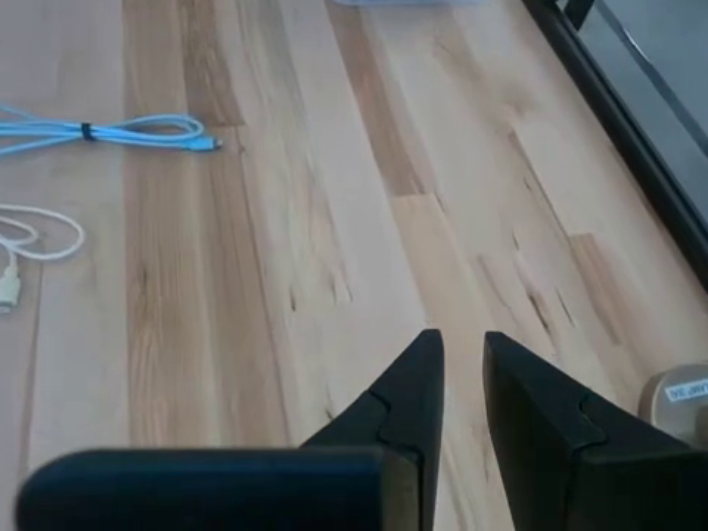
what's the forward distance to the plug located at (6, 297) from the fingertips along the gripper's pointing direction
147 mm.
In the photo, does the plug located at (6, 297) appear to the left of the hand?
Yes.
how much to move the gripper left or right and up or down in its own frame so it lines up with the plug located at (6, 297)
Left: 240 mm / down: 52 mm.
